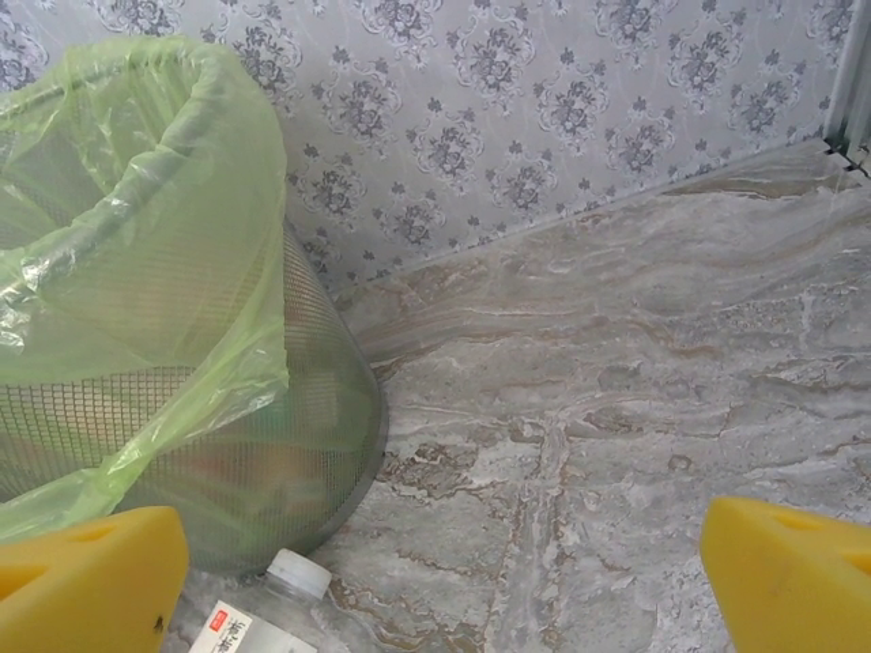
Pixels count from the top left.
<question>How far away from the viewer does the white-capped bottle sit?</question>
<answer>370mm</answer>
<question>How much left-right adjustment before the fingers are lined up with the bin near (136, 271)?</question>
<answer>113mm left</answer>
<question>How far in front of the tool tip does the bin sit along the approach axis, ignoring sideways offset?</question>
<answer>118mm</answer>
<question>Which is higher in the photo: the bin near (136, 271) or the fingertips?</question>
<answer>the bin near (136, 271)</answer>
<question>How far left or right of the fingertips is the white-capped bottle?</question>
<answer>120mm left</answer>
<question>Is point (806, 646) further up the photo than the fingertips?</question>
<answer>no</answer>
